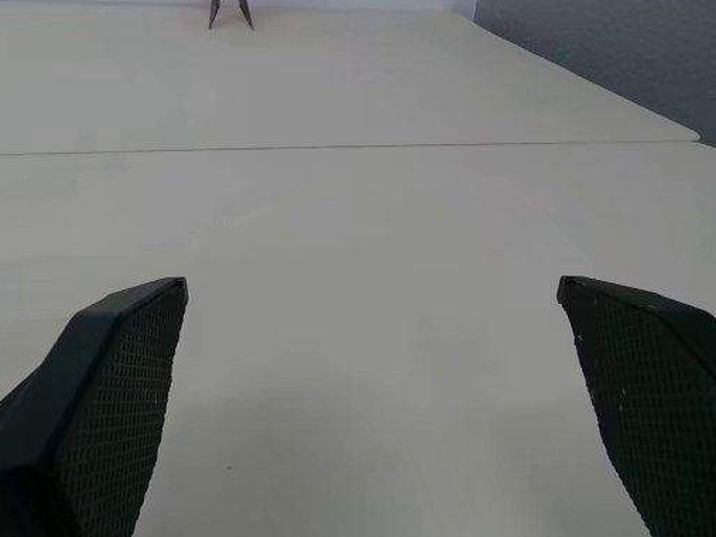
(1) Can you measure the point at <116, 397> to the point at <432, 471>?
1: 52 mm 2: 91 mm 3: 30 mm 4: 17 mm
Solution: 2
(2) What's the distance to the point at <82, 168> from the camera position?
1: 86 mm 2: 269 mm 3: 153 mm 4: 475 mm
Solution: 2
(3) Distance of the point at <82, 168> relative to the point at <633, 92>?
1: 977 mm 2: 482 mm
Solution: 2
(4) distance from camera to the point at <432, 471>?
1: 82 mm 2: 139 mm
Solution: 2
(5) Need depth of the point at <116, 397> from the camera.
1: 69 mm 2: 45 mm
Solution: 1
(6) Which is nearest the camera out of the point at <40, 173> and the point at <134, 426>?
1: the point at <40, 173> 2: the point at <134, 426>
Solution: 2
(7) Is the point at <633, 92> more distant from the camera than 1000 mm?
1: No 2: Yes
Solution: 1
